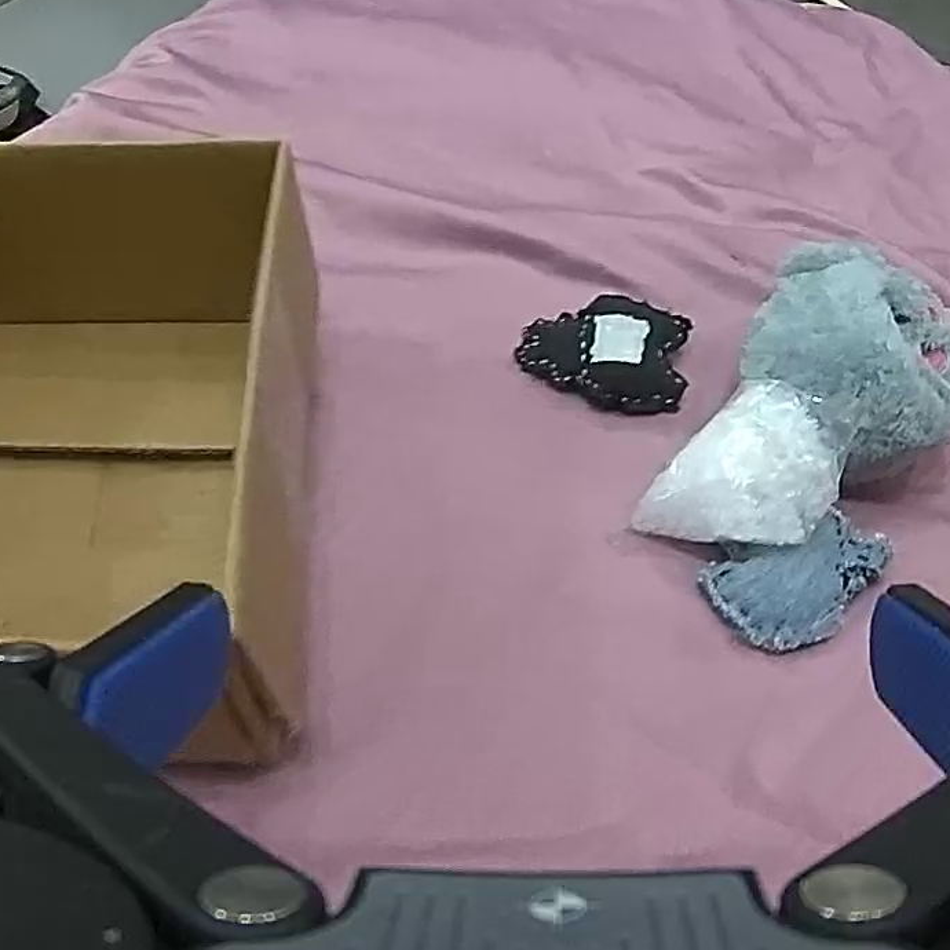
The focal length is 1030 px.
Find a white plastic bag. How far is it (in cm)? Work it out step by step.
Position in the image: (738, 472)
Edge pixels: (695, 542), (815, 420)
Size in pixels = √((815 - 695)² + (542 - 420)²) = 171 px
True size ≈ 5.9 cm
Depth = focal length · true size / size in pixels = 1030 · 5.9 / 171 = 35.5 cm
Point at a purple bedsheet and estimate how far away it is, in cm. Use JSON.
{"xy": [566, 121], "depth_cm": 52.1}
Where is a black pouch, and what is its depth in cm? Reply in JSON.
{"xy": [603, 355], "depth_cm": 40.5}
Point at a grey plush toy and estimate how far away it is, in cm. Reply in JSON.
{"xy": [855, 355], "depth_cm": 34.7}
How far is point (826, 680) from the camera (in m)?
0.323
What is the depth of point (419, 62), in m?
0.539
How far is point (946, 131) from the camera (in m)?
0.546
